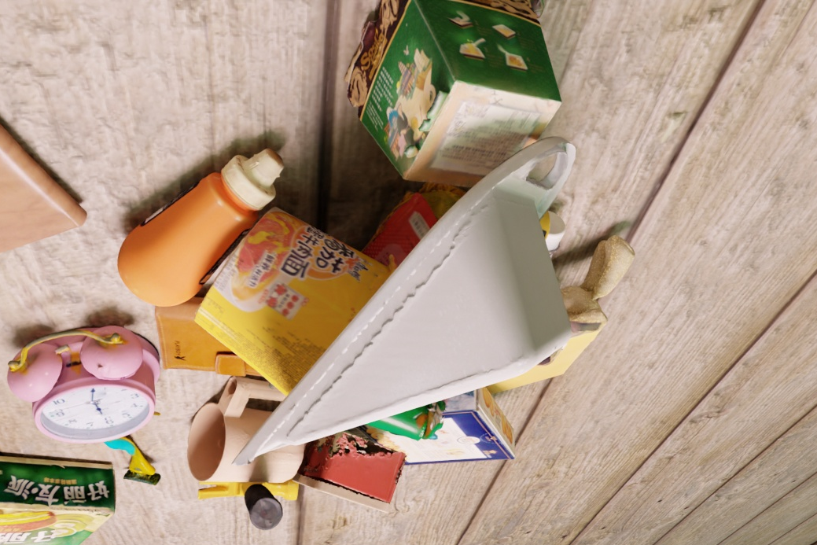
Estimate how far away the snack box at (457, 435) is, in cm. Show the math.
Opposite edges: (365, 432), (510, 423)
Real size ≈ 17.7 cm
Size in pixels = sqrt((510 - 365)^2 + (432 - 423)^2) = 145 px
Focal length ≈ 720 px
Depth = focal length * real size / size in pixels = 720 * 17.7 / 145 = 87.9 cm
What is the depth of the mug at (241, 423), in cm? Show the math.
Opposite edges: (187, 444), (304, 445)
Real size ≈ 13.0 cm
Size in pixels = sqrt((304 - 187)^2 + (445 - 444)^2) = 117 px
Depth = focal length * real size / size in pixels = 720 * 13.0 / 117 = 80.0 cm
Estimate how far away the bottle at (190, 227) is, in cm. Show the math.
Opposite edges: (274, 150), (132, 293)
Real size ≈ 15.0 cm
Size in pixels = sqrt((274 - 132)^2 + (293 - 150)^2) = 202 px
Depth = focal length * real size / size in pixels = 720 * 15.0 / 202 = 53.5 cm
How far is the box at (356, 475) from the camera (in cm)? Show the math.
Opposite edges: (305, 448), (399, 479)
Real size ≈ 11.1 cm
Size in pixels = sqrt((399 - 305)^2 + (479 - 448)^2) = 99 px
Depth = focal length * real size / size in pixels = 720 * 11.1 / 99 = 80.7 cm
